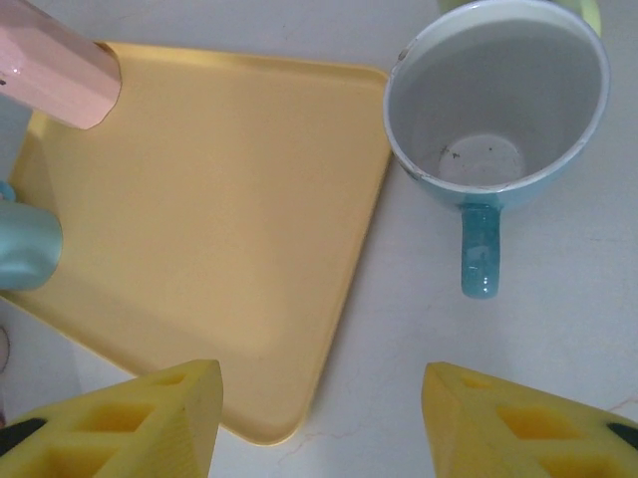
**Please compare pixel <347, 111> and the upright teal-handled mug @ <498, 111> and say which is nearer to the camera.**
The upright teal-handled mug @ <498, 111>

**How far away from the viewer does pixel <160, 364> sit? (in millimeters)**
305 mm

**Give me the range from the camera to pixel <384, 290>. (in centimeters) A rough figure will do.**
25 cm

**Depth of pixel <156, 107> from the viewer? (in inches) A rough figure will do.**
14 in

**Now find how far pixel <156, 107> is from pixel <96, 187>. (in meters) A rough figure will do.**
0.10 m

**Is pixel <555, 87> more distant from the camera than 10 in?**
No

